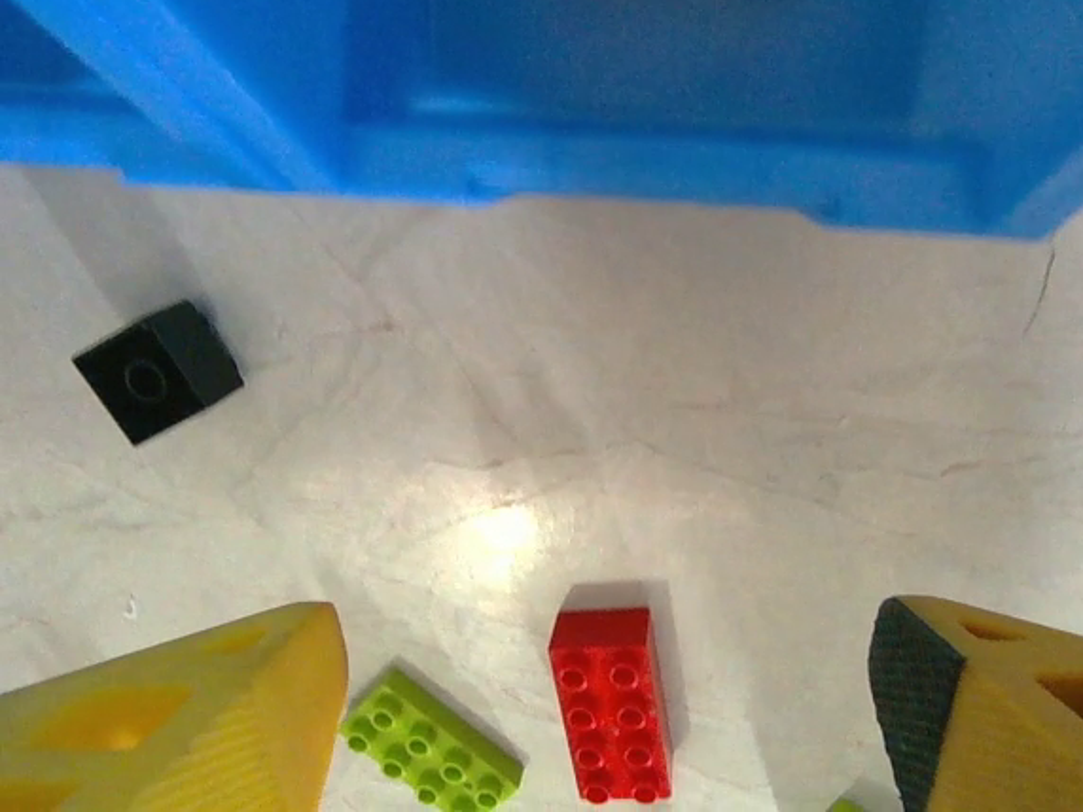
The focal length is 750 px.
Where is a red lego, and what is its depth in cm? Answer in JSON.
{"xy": [603, 650], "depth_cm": 23.1}
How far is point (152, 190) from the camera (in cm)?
22.1
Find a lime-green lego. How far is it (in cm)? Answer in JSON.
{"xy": [423, 746], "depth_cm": 26.5}
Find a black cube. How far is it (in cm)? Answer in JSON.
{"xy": [165, 368], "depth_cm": 21.4}
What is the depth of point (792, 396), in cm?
21.7
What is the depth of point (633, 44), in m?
0.190
